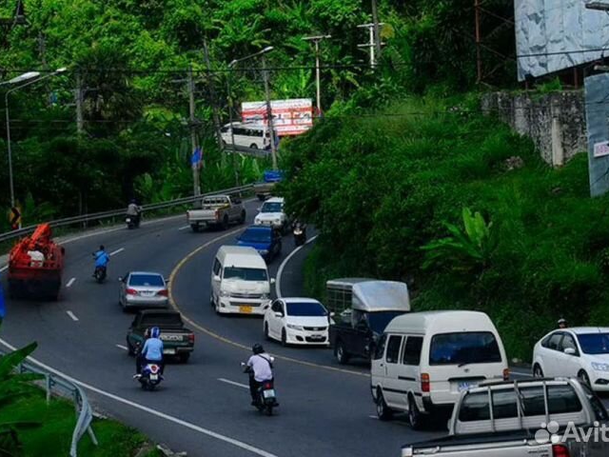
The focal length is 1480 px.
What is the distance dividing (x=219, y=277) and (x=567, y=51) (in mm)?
14952

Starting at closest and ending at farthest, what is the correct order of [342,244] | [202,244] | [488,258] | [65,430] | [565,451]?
[565,451] < [65,430] < [488,258] < [342,244] < [202,244]

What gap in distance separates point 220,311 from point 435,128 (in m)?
12.0

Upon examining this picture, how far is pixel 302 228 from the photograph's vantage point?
7063cm

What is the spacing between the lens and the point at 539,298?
4136 centimetres

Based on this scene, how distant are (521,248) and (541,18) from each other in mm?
14378

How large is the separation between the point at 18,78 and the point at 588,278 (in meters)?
16.6

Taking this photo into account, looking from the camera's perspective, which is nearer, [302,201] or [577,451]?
[577,451]

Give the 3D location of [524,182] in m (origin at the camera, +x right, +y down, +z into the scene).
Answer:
(7.41, -1.55, 50.03)

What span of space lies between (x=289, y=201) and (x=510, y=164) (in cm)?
1039

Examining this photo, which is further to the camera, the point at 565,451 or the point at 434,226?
the point at 434,226

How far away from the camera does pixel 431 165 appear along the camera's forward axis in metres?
53.9

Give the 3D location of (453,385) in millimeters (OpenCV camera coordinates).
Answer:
(2574, 2705, 25677)

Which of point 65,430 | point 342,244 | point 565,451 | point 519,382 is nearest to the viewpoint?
point 565,451

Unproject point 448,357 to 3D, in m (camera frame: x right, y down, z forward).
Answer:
(2.52, 2.26, 26.02)

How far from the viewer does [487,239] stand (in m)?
44.8

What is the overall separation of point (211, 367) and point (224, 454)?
16412 millimetres

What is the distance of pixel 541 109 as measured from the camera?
53.0 meters

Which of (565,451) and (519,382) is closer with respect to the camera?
(565,451)

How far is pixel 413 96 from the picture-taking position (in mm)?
66039

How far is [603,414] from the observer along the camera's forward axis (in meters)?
17.2

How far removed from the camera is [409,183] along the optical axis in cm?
5156

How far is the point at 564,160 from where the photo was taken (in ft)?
171
